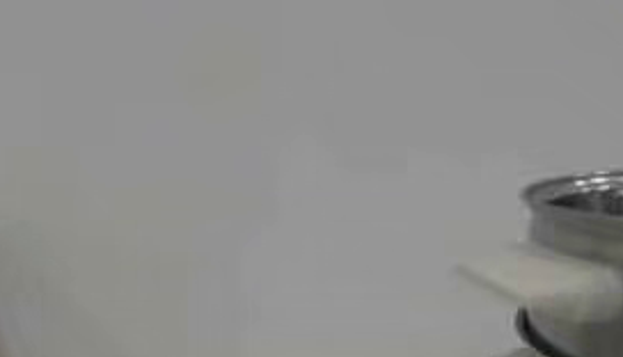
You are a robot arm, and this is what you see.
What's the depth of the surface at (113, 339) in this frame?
72.6 cm
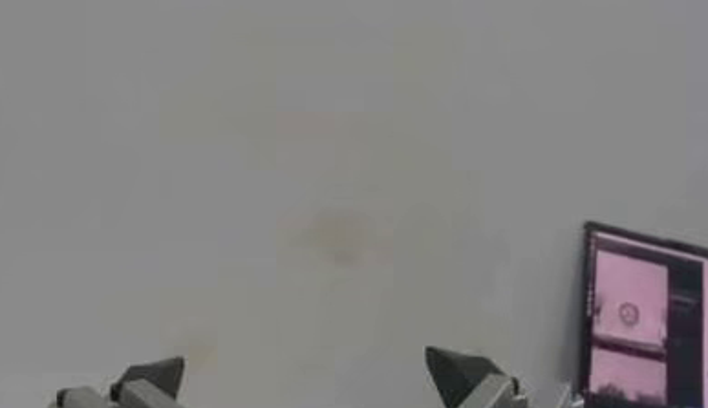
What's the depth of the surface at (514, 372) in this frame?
81.7 cm
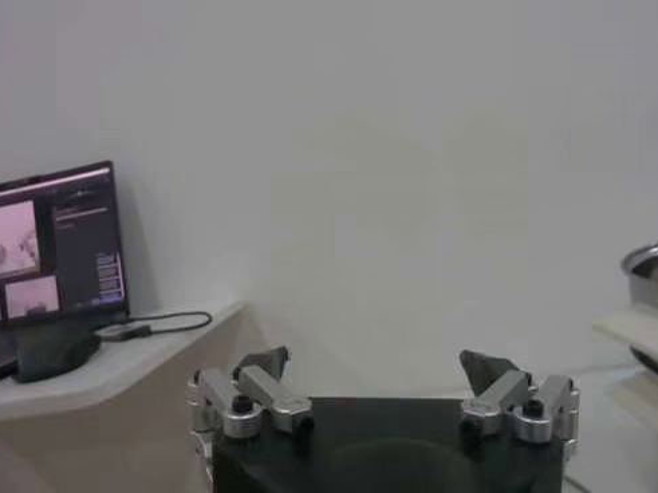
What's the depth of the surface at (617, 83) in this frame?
60.2 cm
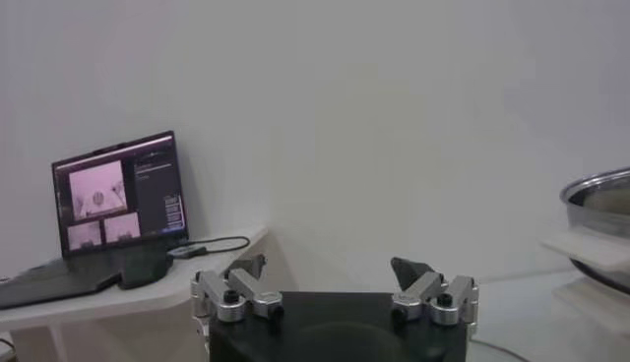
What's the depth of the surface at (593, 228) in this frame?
32.1 cm
